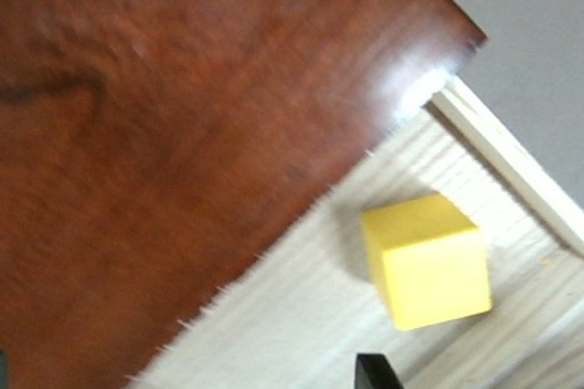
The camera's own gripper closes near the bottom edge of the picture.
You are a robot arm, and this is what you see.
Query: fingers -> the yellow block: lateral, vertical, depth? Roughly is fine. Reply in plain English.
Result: Move the gripper 0.11 meters right, 0.01 meters up and 0.13 meters forward.
